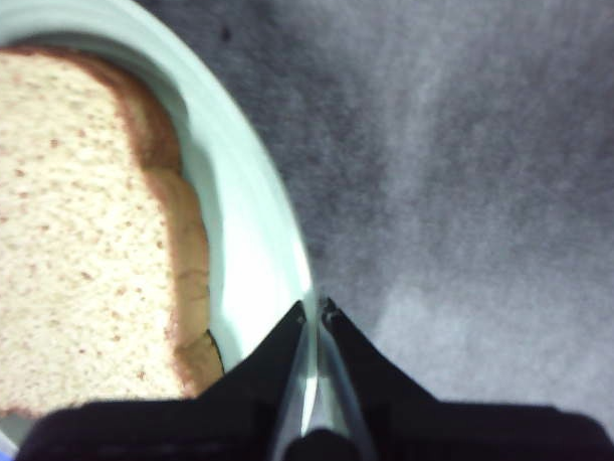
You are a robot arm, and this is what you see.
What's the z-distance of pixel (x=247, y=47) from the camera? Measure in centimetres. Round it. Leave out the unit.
13
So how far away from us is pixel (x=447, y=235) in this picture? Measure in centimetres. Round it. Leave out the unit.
13
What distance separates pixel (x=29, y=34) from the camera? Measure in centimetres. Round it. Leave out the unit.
15
